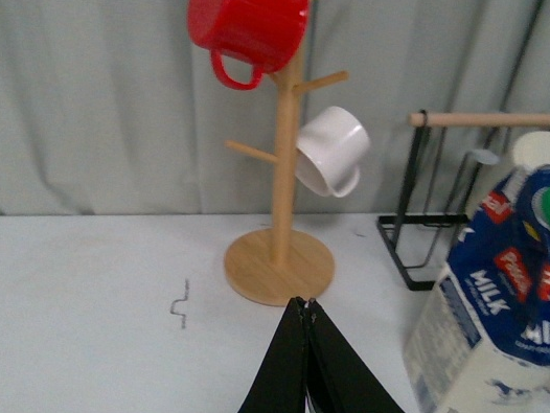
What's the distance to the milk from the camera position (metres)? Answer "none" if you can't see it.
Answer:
The depth is 0.264 m.
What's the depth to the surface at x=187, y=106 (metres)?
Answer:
Somewhere near 0.453 m.
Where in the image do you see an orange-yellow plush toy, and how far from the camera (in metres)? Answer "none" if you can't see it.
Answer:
none
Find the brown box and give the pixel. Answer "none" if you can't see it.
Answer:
none
